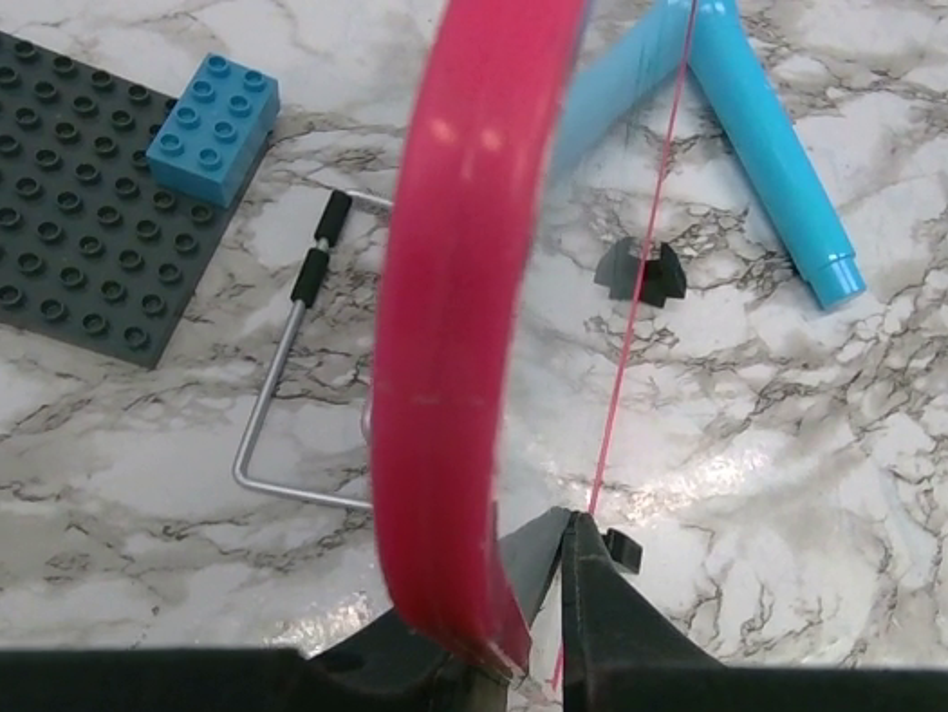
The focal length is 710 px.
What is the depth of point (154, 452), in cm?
28.6
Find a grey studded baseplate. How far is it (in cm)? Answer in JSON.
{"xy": [74, 199], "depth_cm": 29.8}
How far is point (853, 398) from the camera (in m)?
0.40
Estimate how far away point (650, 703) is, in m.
0.03
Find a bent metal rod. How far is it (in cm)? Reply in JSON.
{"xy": [271, 378], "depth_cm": 30.6}
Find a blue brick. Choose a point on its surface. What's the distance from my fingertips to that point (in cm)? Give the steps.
Where the fingertips would meet: at (536, 531), depth ≈ 14.9 cm
Blue brick: at (213, 123), depth ≈ 30.2 cm
Ahead = object depth − fingertip depth = 30.2 − 14.9 = 15.3 cm
Right of the fingertips ≈ -14.6 cm
Down from the fingertips ≈ -15.6 cm
Total distance = √(ahead² + right² + down²) = √(15.3² + (-14.6)² + (-15.6)²) = 26.3 cm
